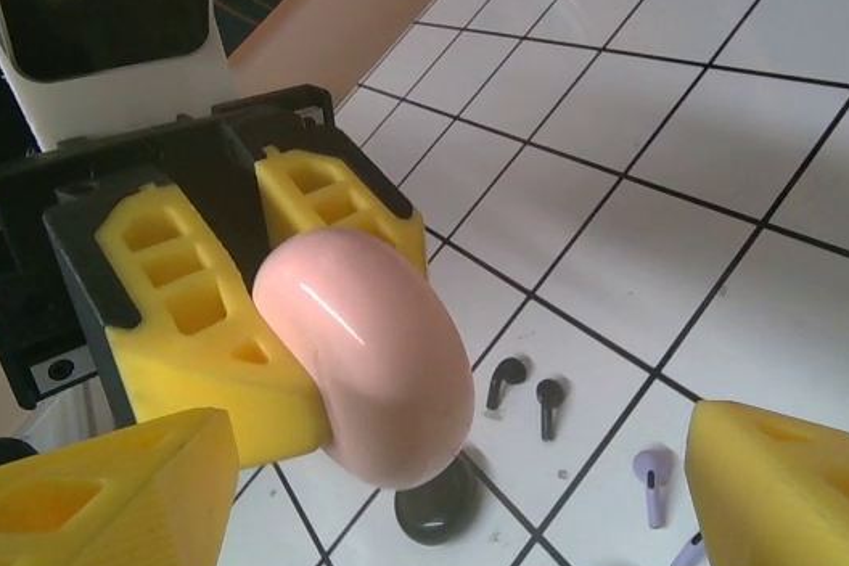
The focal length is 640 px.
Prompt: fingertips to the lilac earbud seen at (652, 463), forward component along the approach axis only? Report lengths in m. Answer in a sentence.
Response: To be level with the lilac earbud seen at (652, 463), the gripper must still advance 0.144 metres.

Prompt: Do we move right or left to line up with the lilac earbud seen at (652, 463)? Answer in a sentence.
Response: To bring the tool in line with the lilac earbud seen at (652, 463), nudge it right.

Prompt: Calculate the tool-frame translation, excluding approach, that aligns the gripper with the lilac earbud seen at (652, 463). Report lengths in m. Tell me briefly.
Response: Move the gripper 0.094 metres right and 0.169 metres down.

